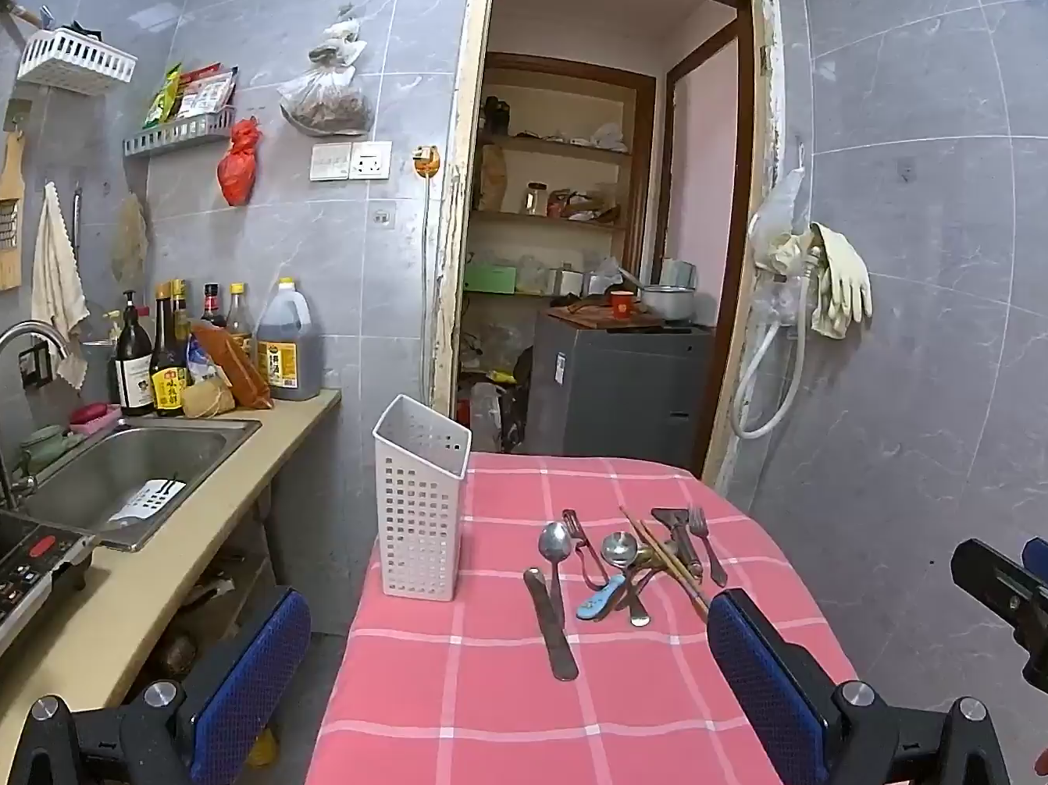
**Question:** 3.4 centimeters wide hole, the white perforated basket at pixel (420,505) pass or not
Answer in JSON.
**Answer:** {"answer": false}

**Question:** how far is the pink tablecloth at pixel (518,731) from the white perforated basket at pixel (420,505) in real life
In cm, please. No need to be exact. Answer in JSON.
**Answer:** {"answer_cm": 20}

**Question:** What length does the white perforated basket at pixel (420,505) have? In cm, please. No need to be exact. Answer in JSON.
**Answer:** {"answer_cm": 19}

